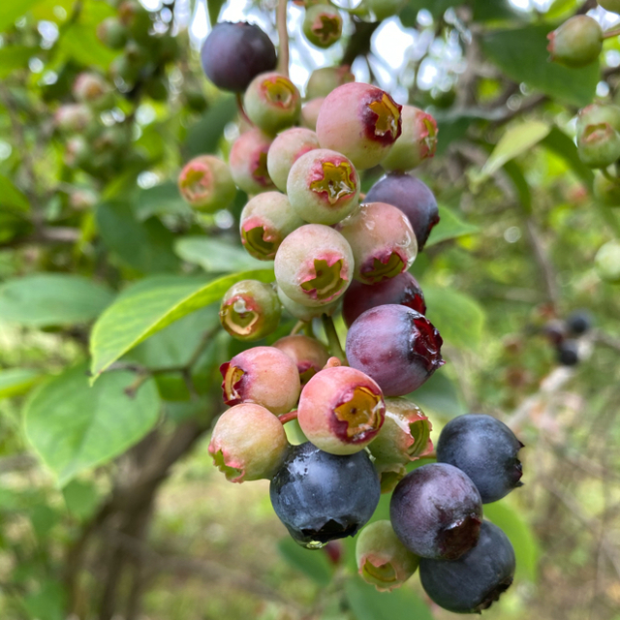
Would a ruler show the dark purple blueberry at pixel 324,494 as wider than 2.5 centimeters? Answer in JSON. -> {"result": false}
Can you tell how far the berry stem at pixel 333,339 is from the camera (cm)? Answer in JSON. -> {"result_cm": 11.0}
Let's figure out how wide the unripe green blueberry at pixel 359,123 is. In cm, please. Answer in JSON. -> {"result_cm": 1.1}
What's the z-distance of the blueberry cluster at pixel 378,339 from the camera (cm)? Answer in JSON. -> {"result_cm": 9.9}
Out of the green leaf at pixel 154,314 and the unripe green blueberry at pixel 359,123, which is closer in? Answer in JSON. -> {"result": "unripe green blueberry"}
Tell me the actual length of the blueberry cluster at pixel 378,339. In cm, please. Answer in JSON. -> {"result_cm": 7.7}
